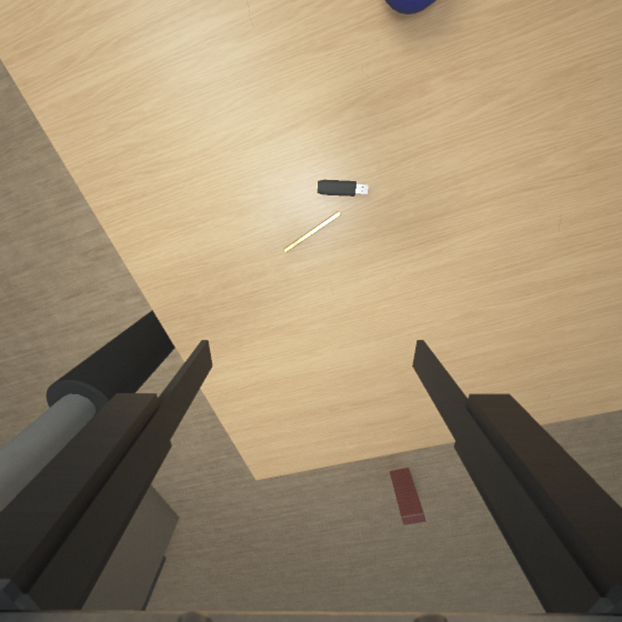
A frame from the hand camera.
**What movement along the gripper's own three axes takes its tips to the driver bit (millimeters)?**
0 mm to the right, then 35 mm up, then 182 mm forward

**How far does the arm still need to advance before the fingertips are even with the plug (millimeters)?**
175 mm

**The plug - right of the hand or not? True or false?**
true

**How do I reposition the tool tip sideways and up or down so it's aimed at the point at (260, 362) (millimeters)?**
70 mm to the left, then 137 mm down

**What is the projected distance from the fingertips to the point at (324, 100) along the approach direction (millimeters)?**
185 mm

**how far left or right do the fingers have to go to be in line with the point at (475, 309)
Report lengths in millimeters.**
199 mm to the right

**How far sideways must you move the gripper to be aligned with the point at (324, 100) (millimeters)?**
11 mm to the right

